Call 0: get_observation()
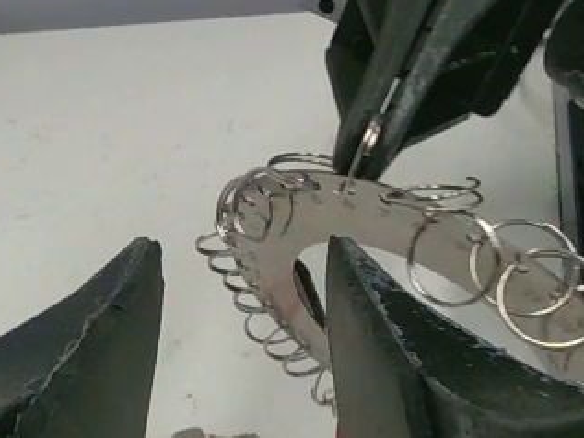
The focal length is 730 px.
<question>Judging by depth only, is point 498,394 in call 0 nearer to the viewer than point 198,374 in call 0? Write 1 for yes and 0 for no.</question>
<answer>1</answer>
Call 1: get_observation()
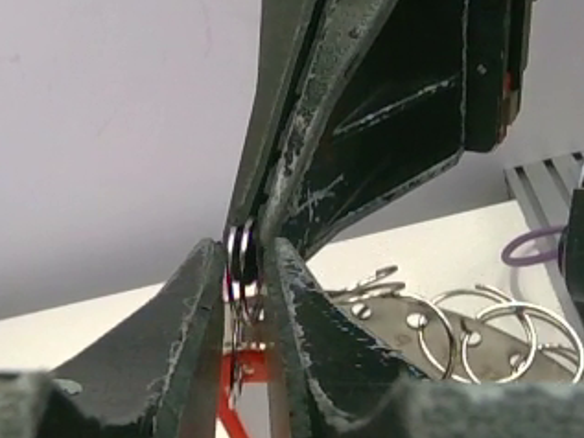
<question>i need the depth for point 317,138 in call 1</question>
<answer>15.9 centimeters</answer>
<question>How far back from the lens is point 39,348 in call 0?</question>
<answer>8.7 centimeters</answer>
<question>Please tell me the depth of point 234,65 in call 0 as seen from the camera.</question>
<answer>68.2 centimeters</answer>
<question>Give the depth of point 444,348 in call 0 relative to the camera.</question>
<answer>9.1 centimeters</answer>
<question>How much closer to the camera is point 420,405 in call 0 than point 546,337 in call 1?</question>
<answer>51.0 centimeters</answer>
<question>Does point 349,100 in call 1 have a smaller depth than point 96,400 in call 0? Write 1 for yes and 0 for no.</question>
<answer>0</answer>
